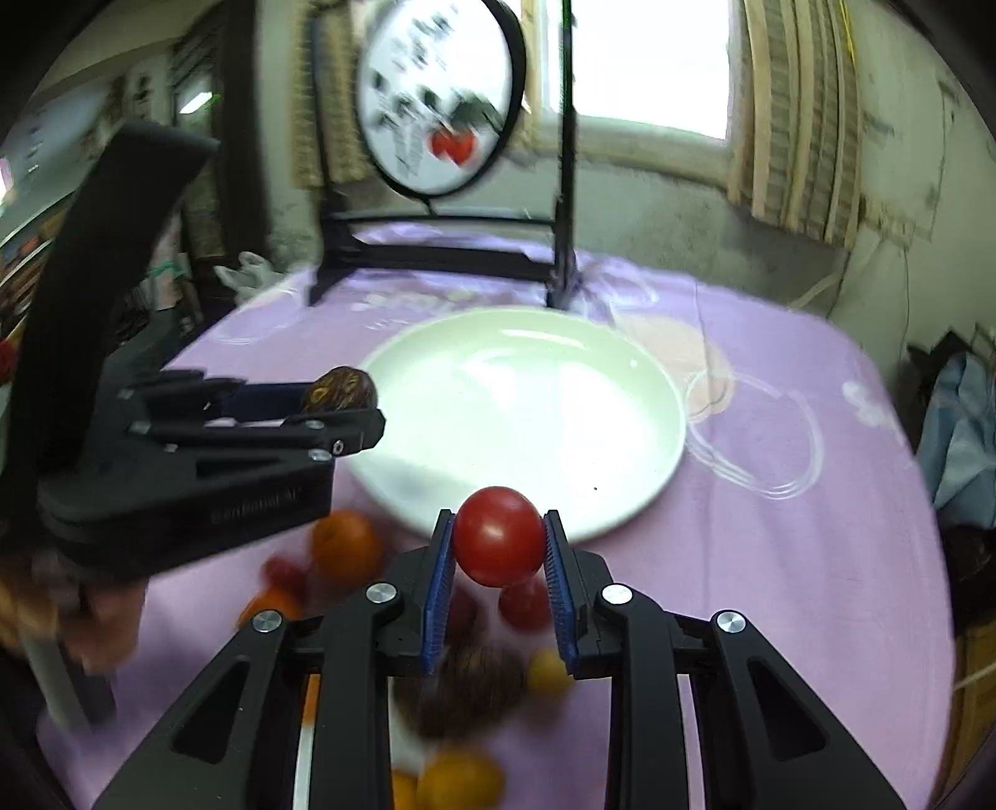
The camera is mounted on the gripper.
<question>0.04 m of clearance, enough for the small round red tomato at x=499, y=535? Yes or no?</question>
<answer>yes</answer>
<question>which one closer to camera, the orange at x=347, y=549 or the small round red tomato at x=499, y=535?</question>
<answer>The small round red tomato, by the look of it.</answer>
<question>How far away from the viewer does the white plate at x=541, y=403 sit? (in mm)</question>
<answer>308 mm, roughly.</answer>
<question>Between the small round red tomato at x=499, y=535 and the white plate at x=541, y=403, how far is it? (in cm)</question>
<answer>My estimate is 21.2 cm.</answer>
